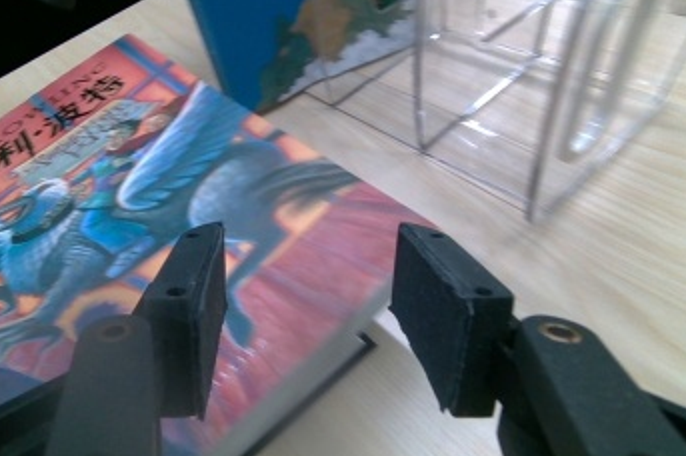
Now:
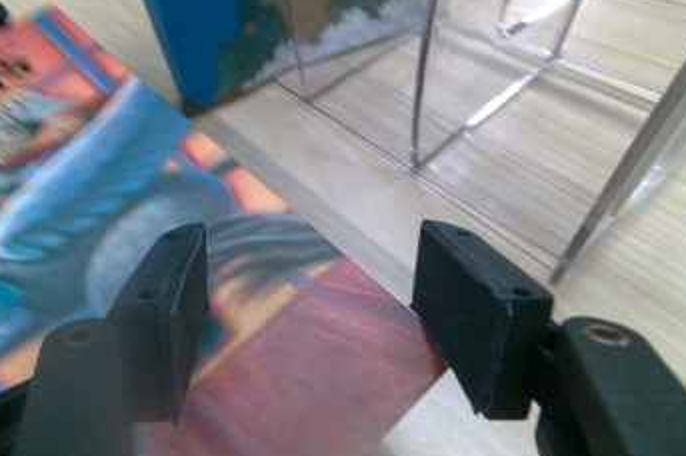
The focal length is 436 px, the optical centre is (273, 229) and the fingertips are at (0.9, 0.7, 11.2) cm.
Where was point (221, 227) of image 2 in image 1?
[276, 172]
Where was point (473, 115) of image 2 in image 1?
[469, 106]
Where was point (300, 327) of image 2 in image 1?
[334, 224]
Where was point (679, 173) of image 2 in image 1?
[637, 137]
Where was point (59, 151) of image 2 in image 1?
[156, 139]
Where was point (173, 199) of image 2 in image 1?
[241, 160]
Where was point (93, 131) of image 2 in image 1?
[178, 123]
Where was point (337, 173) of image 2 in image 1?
[358, 158]
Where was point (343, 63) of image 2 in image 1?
[360, 74]
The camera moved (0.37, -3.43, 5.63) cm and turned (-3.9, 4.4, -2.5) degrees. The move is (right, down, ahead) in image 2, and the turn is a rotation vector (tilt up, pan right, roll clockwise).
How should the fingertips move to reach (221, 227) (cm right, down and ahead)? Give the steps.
Same point in image 1: (276, 172)
Lens distortion: small
Without the rotation = (276, 172) rotated by (3.9, -4.4, 2.5) degrees = (245, 141)
Shift in y = 141 - 227 = -86 px
Pixels from centre = 141 - 229 = -88 px
Depth = (focal length * move down - pixels from centre * move ahead) / shift = (436 * (-3.43) - (-88) * 5.63) / (-86) = (-1495.48 - (-495.44)) / (-86) = -1000.04 / (-86) = 11.6 cm
Right of the camera = (x - centre x) * depth / focal length = (221 - 273) * 11.6 / 436 = -1.4 cm
Down from the camera = (y - centre y) * depth / focal length = (227 - 229) * 11.6 / 436 = -0.1 cm
From the fingertips = (right, down, depth) - fingertips = (-1.4, -0.1, 11.6) - (0.9, 0.7, 11.2) = (-2.3, -0.8, 0.4) cm
Between the fingers? maybe
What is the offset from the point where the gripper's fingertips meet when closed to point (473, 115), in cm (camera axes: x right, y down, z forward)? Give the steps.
Same point in image 1: (469, 106)
Lens distortion: small
Without the rotation = (469, 106) rotated by (3.9, -4.4, 2.5) degrees = (439, 86)
Shift in x = 439 - 473 = -34 px
Pixels from centre = 439 - 273 = 166 px
Depth = (focal length * move right - pixels from centre * move ahead) / shift = (436 * 0.37 - 166 * 5.63) / (-34) = (161.32 - 934.58) / (-34) = -773.26 / (-34) = 22.7 cm
Right of the camera = (x - centre x) * depth / focal length = (473 - 273) * 22.7 / 436 = 10.4 cm
Down from the camera = (y - centre y) * depth / focal length = (115 - 229) * 22.7 / 436 = -5.9 cm
From the fingertips = (right, down, depth) - fingertips = (10.4, -5.9, 22.7) - (0.9, 0.7, 11.2) = (9.5, -6.6, 11.5) cm
Between the fingers? no
